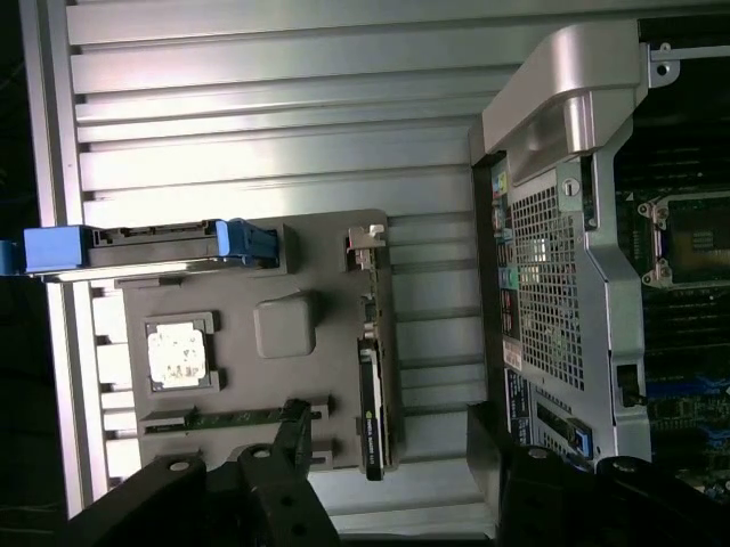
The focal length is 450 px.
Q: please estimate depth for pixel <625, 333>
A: 8.1 inches
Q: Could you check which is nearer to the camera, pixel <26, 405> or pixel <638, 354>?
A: pixel <638, 354>
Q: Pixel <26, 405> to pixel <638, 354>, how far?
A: 59.2 inches
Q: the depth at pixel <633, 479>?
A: 3.7 inches
